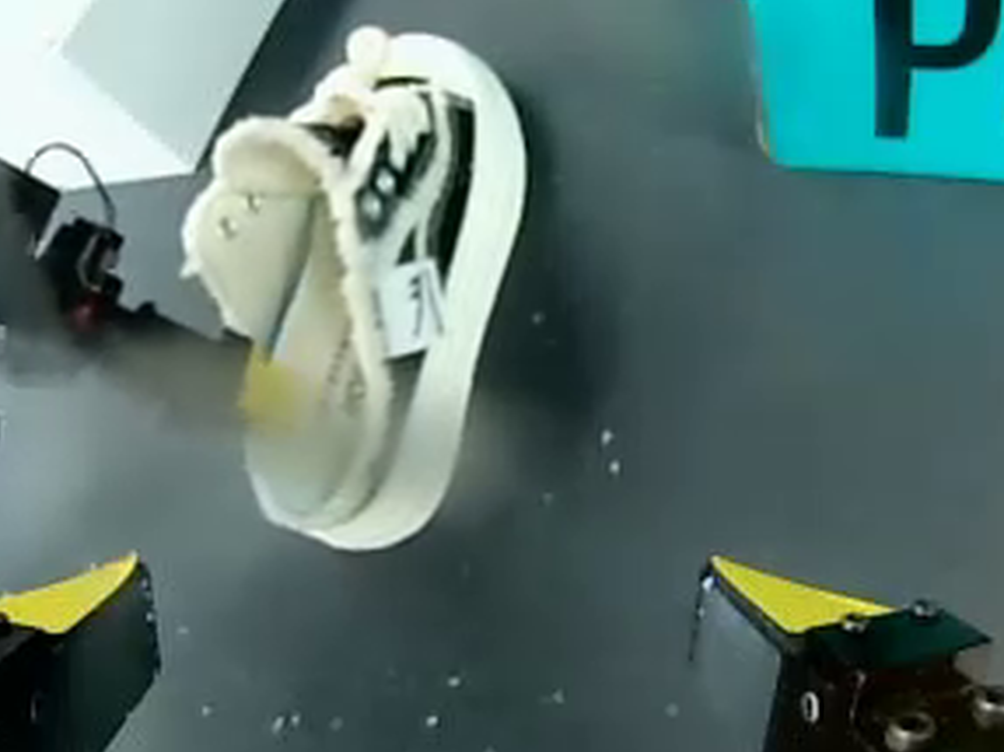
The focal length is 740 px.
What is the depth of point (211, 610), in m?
0.330
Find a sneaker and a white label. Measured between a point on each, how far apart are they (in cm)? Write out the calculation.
Sneaker: at (351, 229), depth ≈ 27.7 cm
White label: at (407, 288), depth ≈ 29.5 cm
Difference in the image plane ≈ 3.0 cm
Depth difference = 29.5 - 27.7 = 1.8 cm
Straight-line distance = √(difference in the image plane² + depth difference²) = √(3.0² + 1.8²) = 3.5 cm
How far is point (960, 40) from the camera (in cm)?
19.6
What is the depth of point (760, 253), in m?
0.287
